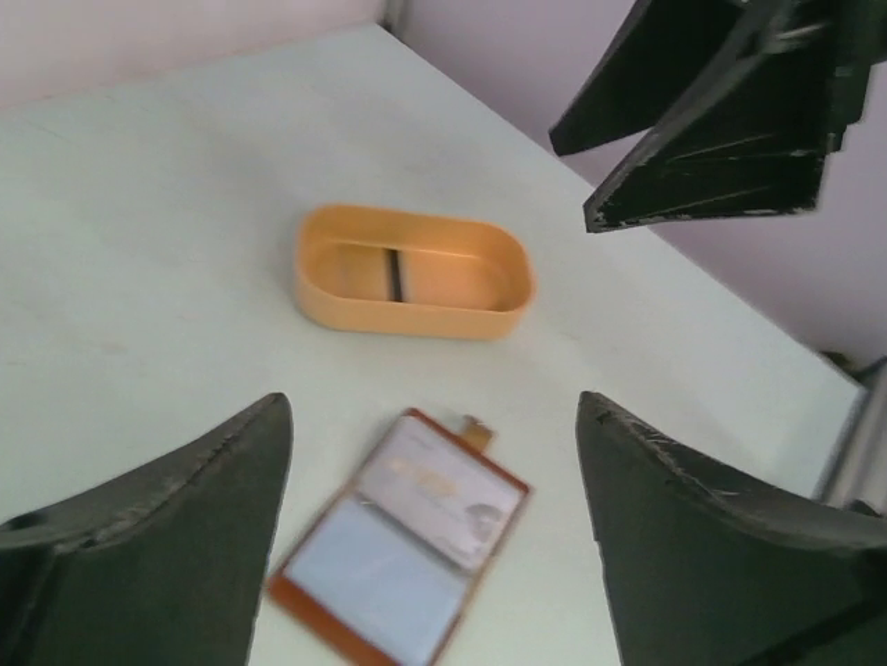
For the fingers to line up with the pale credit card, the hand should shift 0.4 cm left.
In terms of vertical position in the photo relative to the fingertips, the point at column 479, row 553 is further down.
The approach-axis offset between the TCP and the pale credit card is 8.6 cm.
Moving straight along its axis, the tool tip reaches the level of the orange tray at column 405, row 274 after 28.1 cm.
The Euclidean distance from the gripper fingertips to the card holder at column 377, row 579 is 23.8 cm.
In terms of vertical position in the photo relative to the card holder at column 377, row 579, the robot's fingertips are further up.
